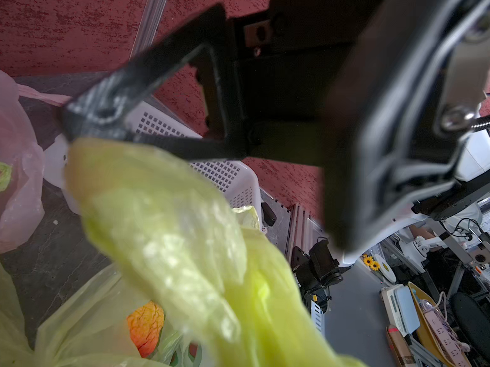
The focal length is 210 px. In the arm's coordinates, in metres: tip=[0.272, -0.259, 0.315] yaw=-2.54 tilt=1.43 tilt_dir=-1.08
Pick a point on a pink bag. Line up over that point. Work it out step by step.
Pink bag: at (10, 148)
Spot straight below the gripper: below the picture
Error right in the picture ≈ -0.218 m
Error up in the picture ≈ 0.168 m
Picture right, in the arm's axes = (cos(yaw), sin(yaw)) = (cos(-2.54), sin(-2.54)) = (-0.824, -0.566)
Picture up, in the arm's axes = (-sin(yaw), cos(yaw)) = (0.566, -0.824)
Move = error right × picture right + error up × picture up = -0.218 × (-0.824, -0.566) + 0.168 × (0.566, -0.824) = (0.275, -0.015) m
New position = tip + move = (0.272, -0.259) + (0.275, -0.015) = (0.547, -0.274) m
Length of the move = √(0.275² + (-0.015)²) = 0.275 m
Lined up before moving (within 0.02 m)? 0.275 ≥ 0.02, so no
